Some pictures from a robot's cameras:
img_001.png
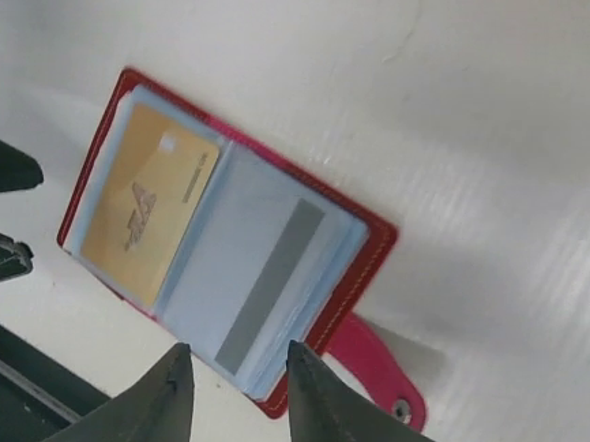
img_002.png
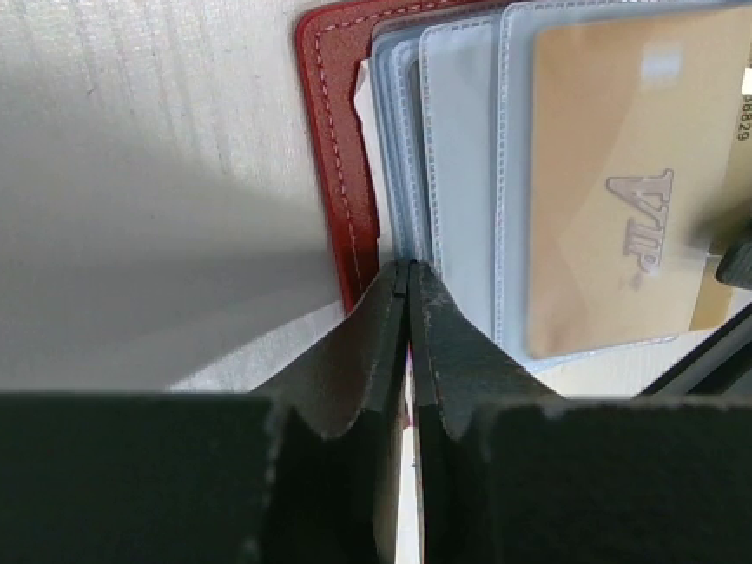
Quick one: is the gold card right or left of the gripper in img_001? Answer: Left
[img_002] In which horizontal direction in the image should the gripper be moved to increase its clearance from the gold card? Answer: Left
